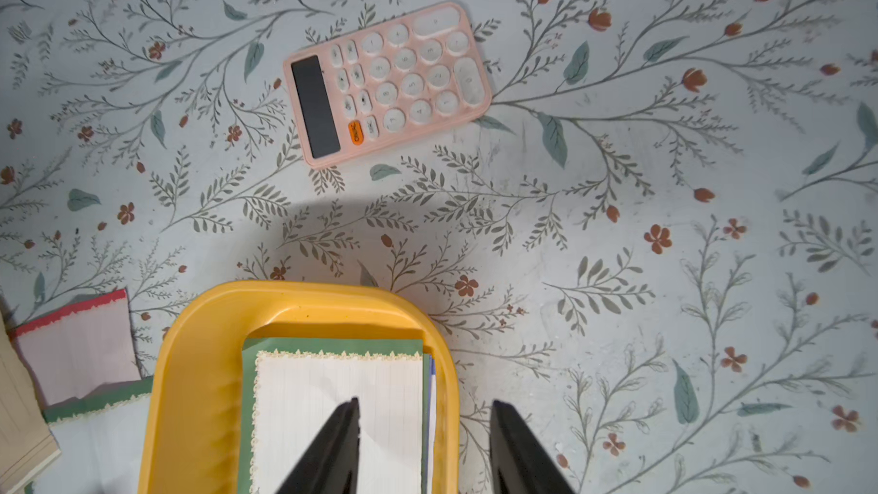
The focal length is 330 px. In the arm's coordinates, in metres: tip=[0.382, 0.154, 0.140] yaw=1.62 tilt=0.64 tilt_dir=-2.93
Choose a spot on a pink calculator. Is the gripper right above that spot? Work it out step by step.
Pink calculator: pixel (380, 87)
Going straight down, the gripper lands at: (447, 373)
Error right in the image ≈ -0.053 m
Error up in the image ≈ 0.171 m
Image right, in the arm's axes = (cos(yaw), sin(yaw)) = (cos(1.62), sin(1.62)) = (-0.049, 0.999)
Image up, in the arm's axes = (-sin(yaw), cos(yaw)) = (-0.999, -0.049)
Move = error right × image right + error up × image up = -0.053 × (-0.049, 0.999) + 0.171 × (-0.999, -0.049) = (-0.168, -0.061) m
Goal = tip + move = (0.382, 0.154) + (-0.168, -0.061) = (0.214, 0.093) m
Distance to move = √((-0.168)² + (-0.061)²) = 0.179 m
Lined up (within 0.02 m)? 0.179 ≥ 0.02, so no
